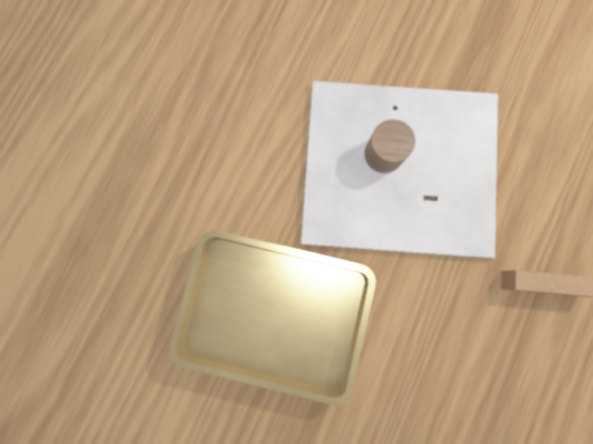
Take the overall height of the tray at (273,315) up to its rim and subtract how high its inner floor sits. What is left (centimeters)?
Roughly 3 centimetres.
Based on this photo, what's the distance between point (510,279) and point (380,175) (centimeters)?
Roughly 14 centimetres.
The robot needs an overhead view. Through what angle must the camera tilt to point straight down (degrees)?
Roughly 7°.
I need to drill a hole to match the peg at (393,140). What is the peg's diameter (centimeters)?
Roughly 4 centimetres.
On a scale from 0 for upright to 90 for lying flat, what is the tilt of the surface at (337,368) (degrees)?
Roughly 89°.
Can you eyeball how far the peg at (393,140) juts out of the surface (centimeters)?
Roughly 4 centimetres.
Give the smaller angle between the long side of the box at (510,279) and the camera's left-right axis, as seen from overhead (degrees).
Roughly 5°.
